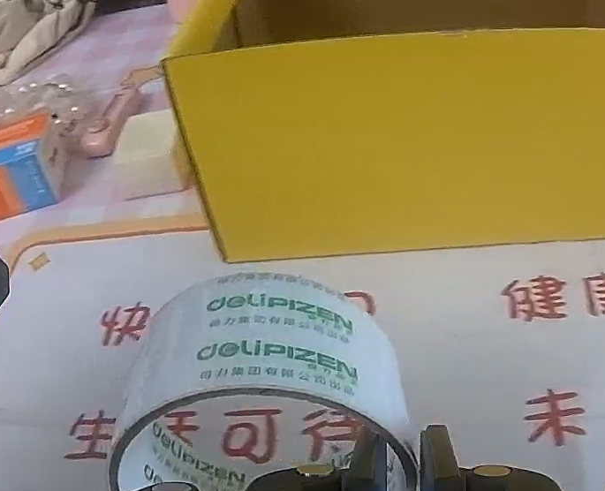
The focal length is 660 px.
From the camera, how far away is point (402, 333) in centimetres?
29.0

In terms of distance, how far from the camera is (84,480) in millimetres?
260

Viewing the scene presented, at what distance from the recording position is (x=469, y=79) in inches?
10.06

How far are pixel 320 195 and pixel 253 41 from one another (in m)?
0.155

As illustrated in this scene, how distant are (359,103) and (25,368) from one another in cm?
20.9

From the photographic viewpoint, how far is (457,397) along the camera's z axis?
0.261 metres

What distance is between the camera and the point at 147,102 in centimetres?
48.4

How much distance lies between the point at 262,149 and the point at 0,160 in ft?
0.658

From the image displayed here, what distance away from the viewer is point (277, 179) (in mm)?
299

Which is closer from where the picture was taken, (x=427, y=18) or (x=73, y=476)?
(x=73, y=476)

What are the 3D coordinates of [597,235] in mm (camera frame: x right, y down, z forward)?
(147, -6, 307)

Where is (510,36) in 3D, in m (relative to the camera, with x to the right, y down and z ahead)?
(0.078, -0.083, 0.239)

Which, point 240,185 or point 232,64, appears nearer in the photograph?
point 232,64

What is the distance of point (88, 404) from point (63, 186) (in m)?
0.183

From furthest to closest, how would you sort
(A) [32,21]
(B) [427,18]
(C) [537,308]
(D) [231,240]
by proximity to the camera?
(A) [32,21] > (B) [427,18] > (D) [231,240] > (C) [537,308]

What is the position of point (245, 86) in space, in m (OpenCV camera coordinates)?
(-0.024, -0.065, 0.265)

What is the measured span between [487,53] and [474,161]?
5.5cm

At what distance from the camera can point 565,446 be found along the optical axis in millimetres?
235

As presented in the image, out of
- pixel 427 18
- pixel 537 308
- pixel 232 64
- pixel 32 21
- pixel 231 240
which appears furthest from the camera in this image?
pixel 32 21

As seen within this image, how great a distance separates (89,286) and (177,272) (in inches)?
2.02

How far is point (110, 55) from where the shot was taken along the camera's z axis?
563 mm

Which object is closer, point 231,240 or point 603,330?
point 603,330

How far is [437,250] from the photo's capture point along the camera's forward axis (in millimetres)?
323
